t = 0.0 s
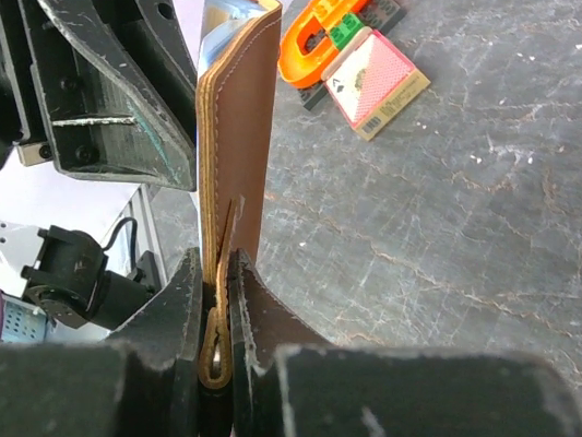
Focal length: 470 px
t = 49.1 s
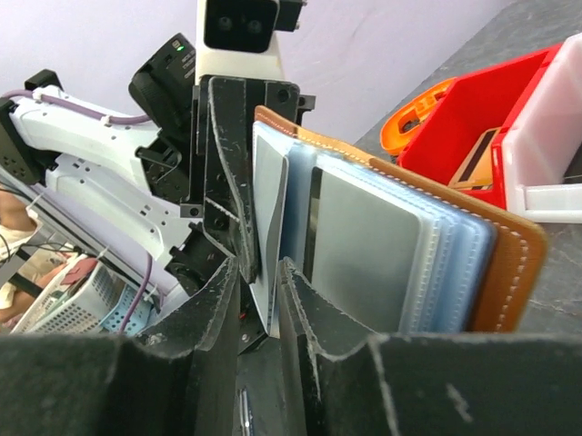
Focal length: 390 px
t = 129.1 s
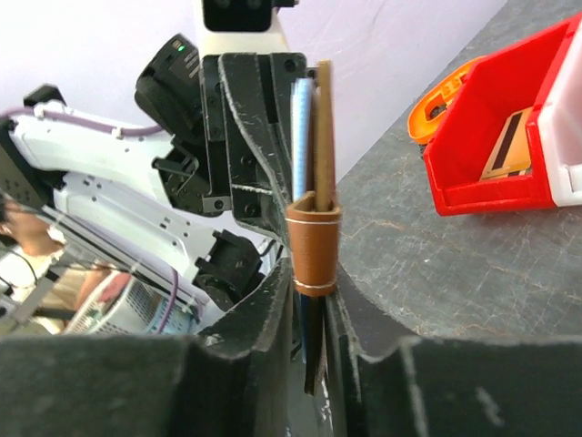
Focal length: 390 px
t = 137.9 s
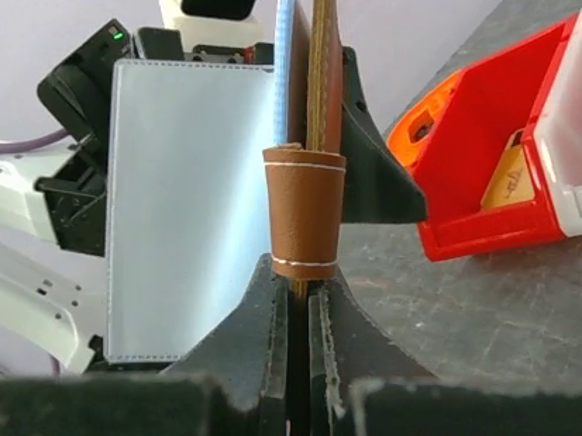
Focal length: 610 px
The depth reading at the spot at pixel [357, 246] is 25.5 inches.
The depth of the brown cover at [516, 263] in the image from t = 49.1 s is 3.7 inches.
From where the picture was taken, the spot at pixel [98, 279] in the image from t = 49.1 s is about 32.0 inches away.
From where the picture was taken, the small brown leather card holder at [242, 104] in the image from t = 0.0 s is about 4.7 inches away.
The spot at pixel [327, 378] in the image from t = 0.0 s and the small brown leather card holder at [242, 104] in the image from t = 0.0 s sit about 3.7 inches from each other.
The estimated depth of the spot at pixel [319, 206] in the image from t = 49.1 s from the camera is 5.7 inches.
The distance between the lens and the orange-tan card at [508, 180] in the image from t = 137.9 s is 19.4 inches.
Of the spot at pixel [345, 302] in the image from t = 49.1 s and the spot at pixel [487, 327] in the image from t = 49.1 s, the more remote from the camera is the spot at pixel [345, 302] in the image from t = 49.1 s.
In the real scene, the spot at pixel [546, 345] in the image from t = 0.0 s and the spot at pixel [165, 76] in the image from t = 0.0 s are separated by 8.3 inches, point to point.
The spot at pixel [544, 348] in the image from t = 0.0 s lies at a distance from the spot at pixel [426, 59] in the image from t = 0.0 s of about 9.6 inches.
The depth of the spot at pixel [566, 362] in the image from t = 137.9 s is 13.6 inches.
